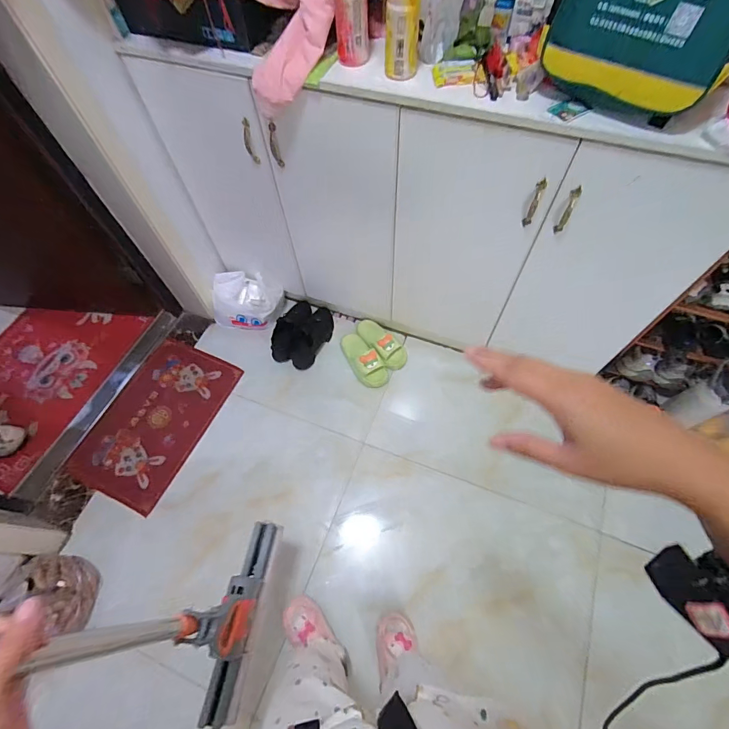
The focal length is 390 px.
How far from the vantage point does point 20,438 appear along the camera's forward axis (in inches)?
58.55

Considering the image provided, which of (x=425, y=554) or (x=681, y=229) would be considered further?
(x=425, y=554)

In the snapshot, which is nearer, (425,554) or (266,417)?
(425,554)

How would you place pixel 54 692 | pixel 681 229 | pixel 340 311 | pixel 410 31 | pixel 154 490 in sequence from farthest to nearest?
pixel 340 311 > pixel 154 490 > pixel 54 692 > pixel 681 229 > pixel 410 31

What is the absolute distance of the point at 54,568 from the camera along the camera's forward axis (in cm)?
118.5

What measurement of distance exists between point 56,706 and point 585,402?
1.504 meters

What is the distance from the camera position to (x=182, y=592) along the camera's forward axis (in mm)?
1177

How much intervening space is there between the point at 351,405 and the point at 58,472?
110.6 cm

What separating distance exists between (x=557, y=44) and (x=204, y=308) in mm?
1456

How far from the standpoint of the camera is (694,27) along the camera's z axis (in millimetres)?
584

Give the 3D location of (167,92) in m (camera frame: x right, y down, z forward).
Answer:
(-0.552, -0.762, 1.091)

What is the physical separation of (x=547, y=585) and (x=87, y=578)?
1.433 m

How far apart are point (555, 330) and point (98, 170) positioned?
151.8 centimetres

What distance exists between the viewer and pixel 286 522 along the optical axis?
129.7cm

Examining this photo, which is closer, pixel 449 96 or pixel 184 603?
pixel 449 96

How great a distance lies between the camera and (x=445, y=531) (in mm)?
1334

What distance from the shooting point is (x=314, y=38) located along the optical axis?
0.802 m

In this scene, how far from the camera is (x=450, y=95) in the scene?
2.624 feet

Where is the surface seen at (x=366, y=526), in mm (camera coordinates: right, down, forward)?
(6, 543, 1308)

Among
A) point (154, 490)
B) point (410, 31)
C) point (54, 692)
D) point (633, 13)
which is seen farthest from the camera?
point (154, 490)

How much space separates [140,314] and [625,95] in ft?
6.235

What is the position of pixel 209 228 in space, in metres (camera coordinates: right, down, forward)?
(-0.599, -0.522, 1.504)

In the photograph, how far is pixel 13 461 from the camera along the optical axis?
1493 mm
